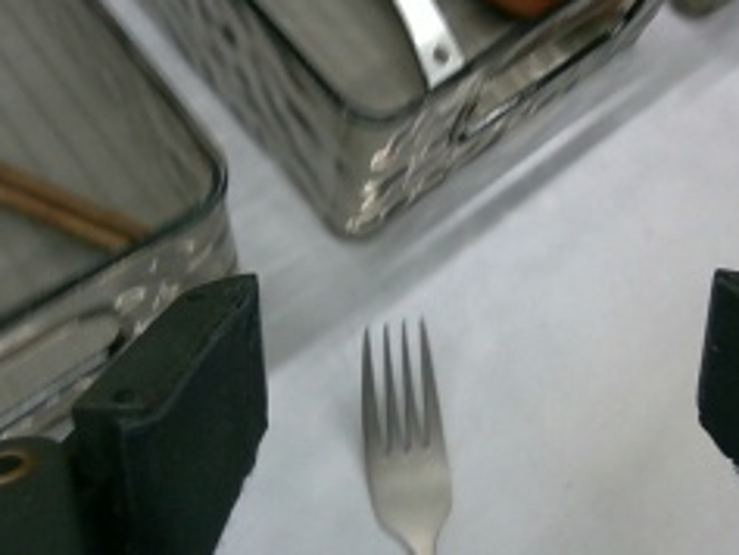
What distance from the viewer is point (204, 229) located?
0.15 meters

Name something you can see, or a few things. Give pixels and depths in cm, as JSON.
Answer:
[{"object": "fork", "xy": [403, 472], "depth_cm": 19.8}]

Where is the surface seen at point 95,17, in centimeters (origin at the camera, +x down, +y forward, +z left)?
(-8.8, 23.5, 9.2)

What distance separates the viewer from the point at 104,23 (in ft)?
0.77

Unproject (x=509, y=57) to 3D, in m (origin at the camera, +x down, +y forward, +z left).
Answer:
(-0.054, 0.163, -0.035)

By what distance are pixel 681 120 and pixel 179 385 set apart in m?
0.23

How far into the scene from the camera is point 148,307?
165mm

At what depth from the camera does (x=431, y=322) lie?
0.703 ft

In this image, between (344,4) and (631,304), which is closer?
(631,304)

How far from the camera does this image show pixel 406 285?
0.22 metres

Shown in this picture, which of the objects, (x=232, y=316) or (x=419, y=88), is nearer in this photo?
(x=232, y=316)

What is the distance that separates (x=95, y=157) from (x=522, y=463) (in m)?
0.16

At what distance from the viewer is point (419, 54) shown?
22.9cm

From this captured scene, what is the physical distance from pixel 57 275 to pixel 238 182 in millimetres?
60

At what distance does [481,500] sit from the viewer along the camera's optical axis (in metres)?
0.20

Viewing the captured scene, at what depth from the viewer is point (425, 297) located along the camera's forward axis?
21.7 centimetres

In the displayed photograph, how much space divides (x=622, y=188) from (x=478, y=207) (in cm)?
5.5

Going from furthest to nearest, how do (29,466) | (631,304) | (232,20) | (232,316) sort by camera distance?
1. (631,304)
2. (232,20)
3. (232,316)
4. (29,466)
